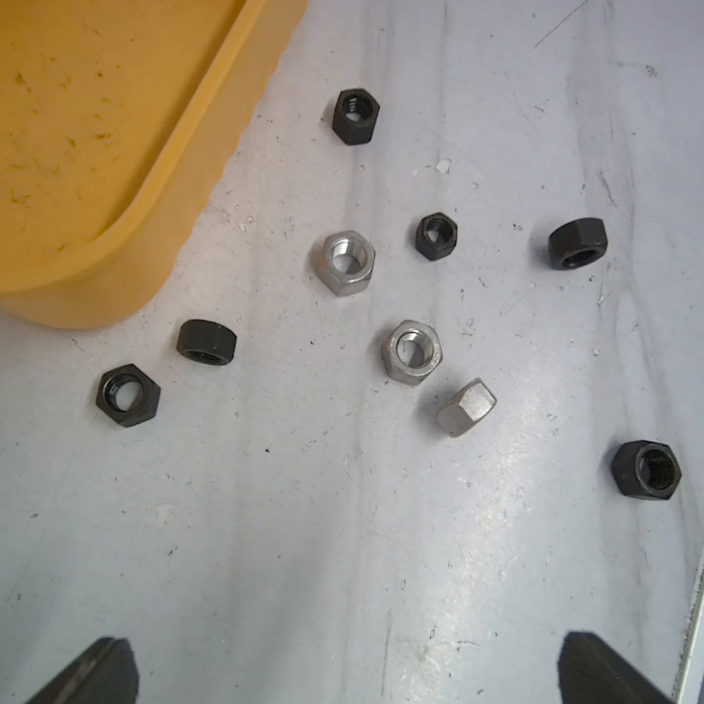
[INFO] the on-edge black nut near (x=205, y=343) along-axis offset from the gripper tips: 10.3 cm
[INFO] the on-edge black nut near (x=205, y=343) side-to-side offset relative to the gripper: 4.7 cm left
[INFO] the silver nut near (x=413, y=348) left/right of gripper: right
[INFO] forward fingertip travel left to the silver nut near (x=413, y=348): 12.9 cm
